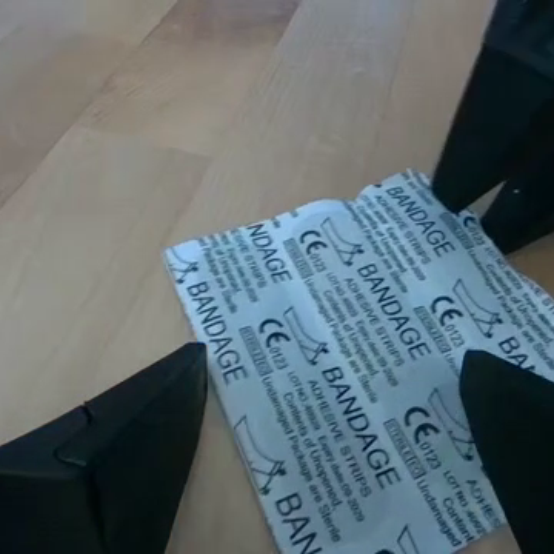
In its own frame, the gripper should go toward the bandage packet at pixel column 382, row 354 by 0.8 cm right and 1.0 cm up.
